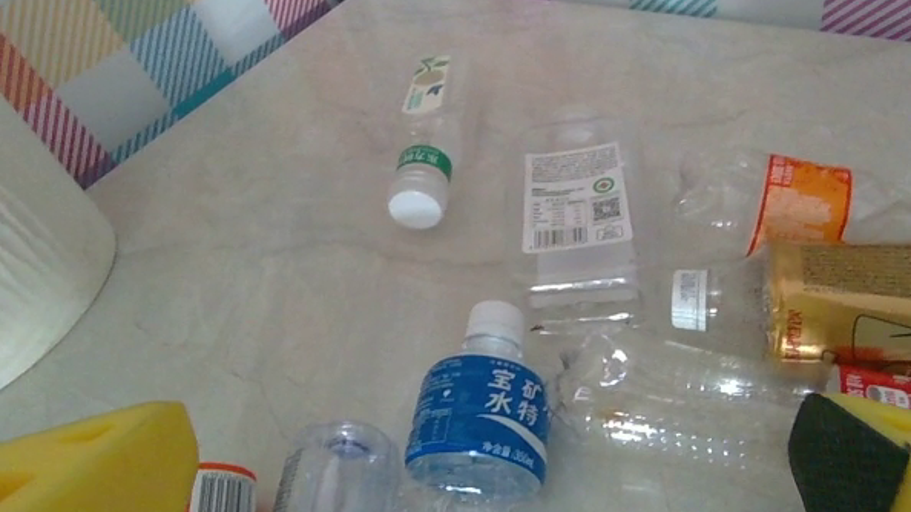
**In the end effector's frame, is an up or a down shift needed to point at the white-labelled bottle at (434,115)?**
down

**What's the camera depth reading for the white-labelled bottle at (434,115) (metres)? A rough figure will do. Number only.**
0.44

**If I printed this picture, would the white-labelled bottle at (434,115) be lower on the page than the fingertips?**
no

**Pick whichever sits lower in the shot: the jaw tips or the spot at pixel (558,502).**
the spot at pixel (558,502)

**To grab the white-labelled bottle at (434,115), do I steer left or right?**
left

